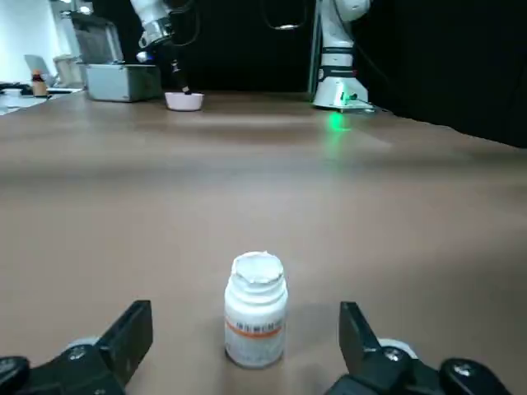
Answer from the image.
Tell me the sideways distance I'd have to cover to line up with the small white bottle. Reply in plain English.
In the left-right direction, the small white bottle is displaced from the claw by 0.4 cm right.
Up or down from the gripper's aim in the wrist cam: how far to the small white bottle? Reply in plain English.
Measured in the wrist cam image, the small white bottle's vertical distance from the end effector's aim line is 0.9 cm down.
